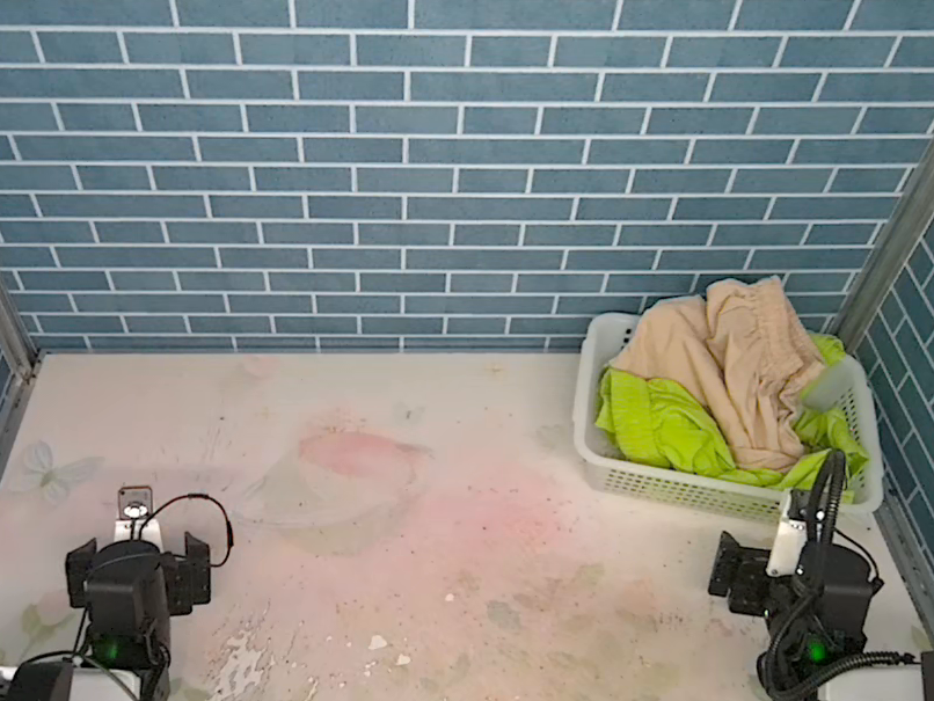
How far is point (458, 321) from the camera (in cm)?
124.6
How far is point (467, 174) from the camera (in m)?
1.060
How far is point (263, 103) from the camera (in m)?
0.992
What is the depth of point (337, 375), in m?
1.226
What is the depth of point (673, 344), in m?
1.085
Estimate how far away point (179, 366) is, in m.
1.249
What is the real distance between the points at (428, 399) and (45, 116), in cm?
59.8
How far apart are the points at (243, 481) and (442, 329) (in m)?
0.375
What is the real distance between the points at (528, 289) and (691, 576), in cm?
44.6
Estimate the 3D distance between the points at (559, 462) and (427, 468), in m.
0.173
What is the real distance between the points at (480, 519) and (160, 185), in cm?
58.1
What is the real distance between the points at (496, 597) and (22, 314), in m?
0.795
